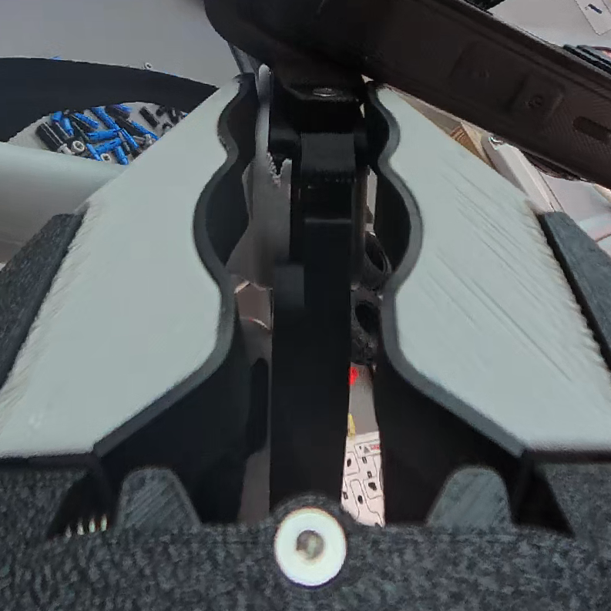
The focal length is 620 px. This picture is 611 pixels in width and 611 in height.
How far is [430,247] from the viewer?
88 millimetres

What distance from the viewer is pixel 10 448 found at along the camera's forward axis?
0.069 m

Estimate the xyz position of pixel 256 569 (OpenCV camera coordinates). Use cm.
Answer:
(-0.4, 2.0, 5.8)

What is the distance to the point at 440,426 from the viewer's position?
74 mm

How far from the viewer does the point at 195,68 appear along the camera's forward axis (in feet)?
1.616

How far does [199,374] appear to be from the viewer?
0.074 metres

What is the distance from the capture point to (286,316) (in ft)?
0.430

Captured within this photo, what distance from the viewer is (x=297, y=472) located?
14.4 centimetres

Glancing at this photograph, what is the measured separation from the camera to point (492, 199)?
9.6 cm

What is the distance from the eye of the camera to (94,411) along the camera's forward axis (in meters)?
0.072
